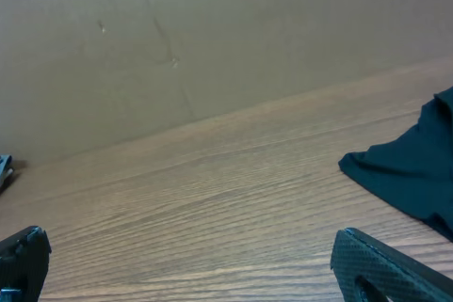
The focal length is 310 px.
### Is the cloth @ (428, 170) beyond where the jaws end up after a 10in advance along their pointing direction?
no

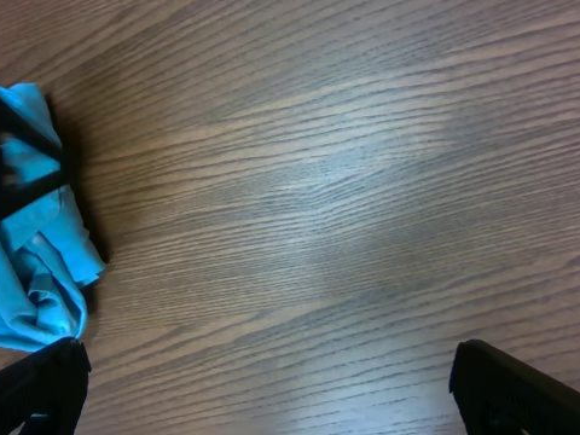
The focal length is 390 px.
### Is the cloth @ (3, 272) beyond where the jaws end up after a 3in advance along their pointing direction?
yes

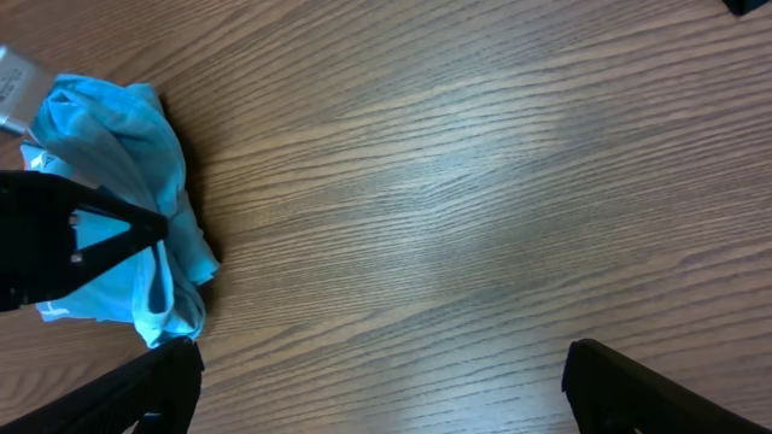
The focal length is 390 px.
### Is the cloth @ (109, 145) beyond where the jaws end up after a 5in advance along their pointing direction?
yes

